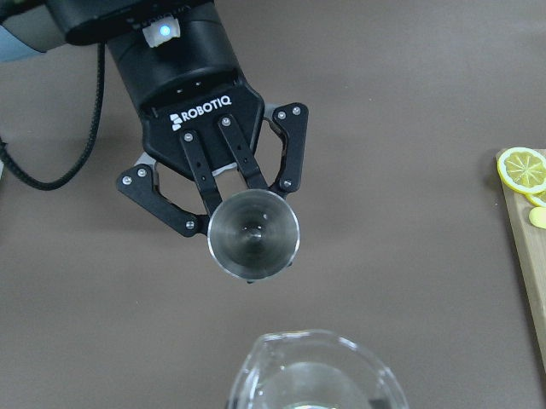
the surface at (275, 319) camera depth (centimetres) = 39.6
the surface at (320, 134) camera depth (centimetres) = 47.6
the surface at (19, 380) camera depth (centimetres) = 36.5
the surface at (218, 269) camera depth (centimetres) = 41.1
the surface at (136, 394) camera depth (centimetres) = 36.6
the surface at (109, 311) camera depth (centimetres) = 39.2
